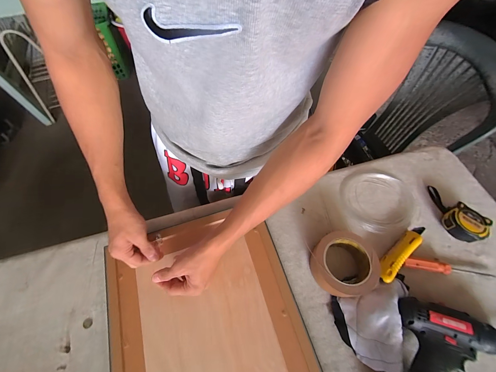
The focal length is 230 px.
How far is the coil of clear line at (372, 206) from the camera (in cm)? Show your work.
Endpoints: (340, 200), (414, 200)
Physical size ≈ 16.4 cm
Size in pixels = 414 − 340 = 74 px
Distance = focal length × physical size ÷ size in pixels = 230 × 16.4 ÷ 74 = 51.0 cm
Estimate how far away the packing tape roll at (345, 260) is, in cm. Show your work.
Endpoints: (309, 263), (380, 263)
Physical size ≈ 13.0 cm
Size in pixels = 380 − 309 = 71 px
Distance = focal length × physical size ÷ size in pixels = 230 × 13.0 ÷ 71 = 42.1 cm
